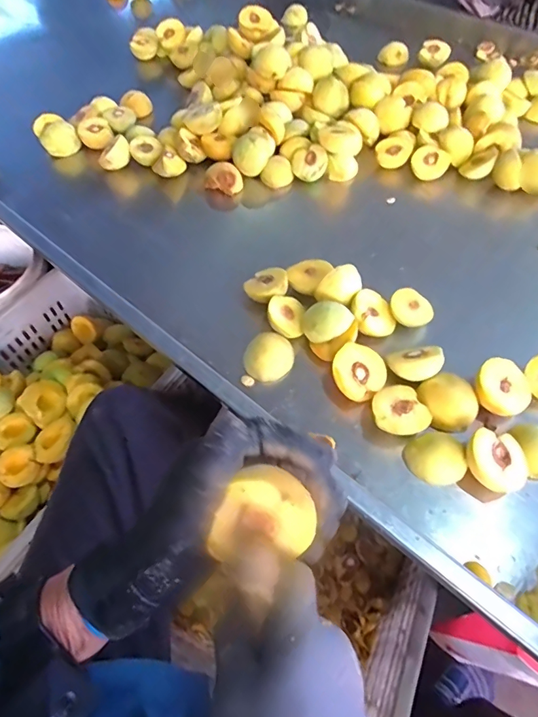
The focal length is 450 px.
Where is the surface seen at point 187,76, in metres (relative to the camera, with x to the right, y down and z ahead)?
(-0.176, -0.610, 0.964)

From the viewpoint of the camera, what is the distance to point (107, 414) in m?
0.491

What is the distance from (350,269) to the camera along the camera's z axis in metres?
0.588

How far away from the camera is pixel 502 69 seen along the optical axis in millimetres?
855

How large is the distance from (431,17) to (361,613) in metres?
1.340

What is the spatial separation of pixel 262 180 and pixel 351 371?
43.2cm

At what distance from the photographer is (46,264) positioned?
0.892m

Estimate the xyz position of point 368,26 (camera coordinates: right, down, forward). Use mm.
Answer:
(259, -863, 1158)

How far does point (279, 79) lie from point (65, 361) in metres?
0.666

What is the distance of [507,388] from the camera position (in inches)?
19.97

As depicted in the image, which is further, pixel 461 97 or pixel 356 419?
pixel 461 97

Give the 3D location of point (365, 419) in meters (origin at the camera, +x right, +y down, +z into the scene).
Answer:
(0.115, 0.073, 0.530)

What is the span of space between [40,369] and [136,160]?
0.425 m

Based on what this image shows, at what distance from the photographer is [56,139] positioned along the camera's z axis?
846 millimetres

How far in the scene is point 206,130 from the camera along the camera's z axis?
0.806 metres

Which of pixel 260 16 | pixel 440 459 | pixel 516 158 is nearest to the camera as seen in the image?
pixel 440 459

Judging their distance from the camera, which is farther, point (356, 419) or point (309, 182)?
point (309, 182)

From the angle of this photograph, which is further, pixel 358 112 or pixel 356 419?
pixel 358 112

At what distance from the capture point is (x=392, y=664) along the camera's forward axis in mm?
526

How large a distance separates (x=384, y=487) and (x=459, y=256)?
1.277ft

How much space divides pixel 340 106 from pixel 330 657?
2.900 feet

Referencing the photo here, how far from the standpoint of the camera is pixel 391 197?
756mm

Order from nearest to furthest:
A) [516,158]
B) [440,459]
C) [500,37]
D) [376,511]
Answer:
[376,511]
[440,459]
[516,158]
[500,37]
